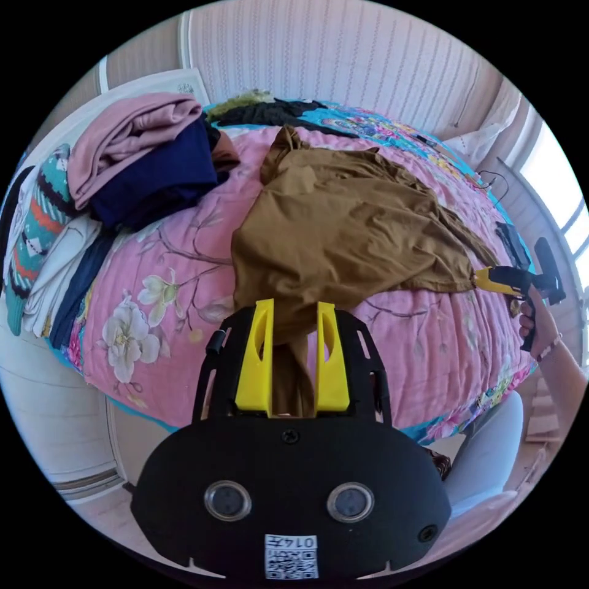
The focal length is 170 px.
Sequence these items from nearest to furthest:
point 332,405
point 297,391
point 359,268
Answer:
1. point 332,405
2. point 297,391
3. point 359,268

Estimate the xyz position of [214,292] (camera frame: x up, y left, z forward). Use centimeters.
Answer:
(1.0, 10.3, 20.5)

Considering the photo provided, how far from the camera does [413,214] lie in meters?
0.27

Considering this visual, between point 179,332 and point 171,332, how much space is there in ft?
0.04

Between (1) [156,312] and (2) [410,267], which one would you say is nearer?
(1) [156,312]

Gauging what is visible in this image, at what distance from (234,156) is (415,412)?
0.55 meters

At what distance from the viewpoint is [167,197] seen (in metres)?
0.19

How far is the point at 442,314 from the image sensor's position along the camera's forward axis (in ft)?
0.73

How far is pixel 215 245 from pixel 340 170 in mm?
302

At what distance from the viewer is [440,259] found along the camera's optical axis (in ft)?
0.80

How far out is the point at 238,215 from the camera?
0.25 meters

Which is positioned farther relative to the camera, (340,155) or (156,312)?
(340,155)

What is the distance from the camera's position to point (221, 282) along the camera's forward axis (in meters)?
0.21

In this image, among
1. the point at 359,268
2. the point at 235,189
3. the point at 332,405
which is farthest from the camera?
the point at 235,189

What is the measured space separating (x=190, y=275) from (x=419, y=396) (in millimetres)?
357

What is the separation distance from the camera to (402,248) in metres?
0.25

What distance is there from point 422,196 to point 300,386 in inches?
18.37

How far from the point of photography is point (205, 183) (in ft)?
0.75

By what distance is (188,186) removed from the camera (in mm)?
202

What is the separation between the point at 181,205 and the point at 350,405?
1.202 feet

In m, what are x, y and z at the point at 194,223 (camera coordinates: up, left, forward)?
(0.130, 0.171, 0.244)

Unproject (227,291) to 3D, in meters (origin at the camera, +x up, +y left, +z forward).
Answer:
(0.012, 0.086, 0.207)

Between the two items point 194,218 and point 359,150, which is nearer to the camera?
point 194,218
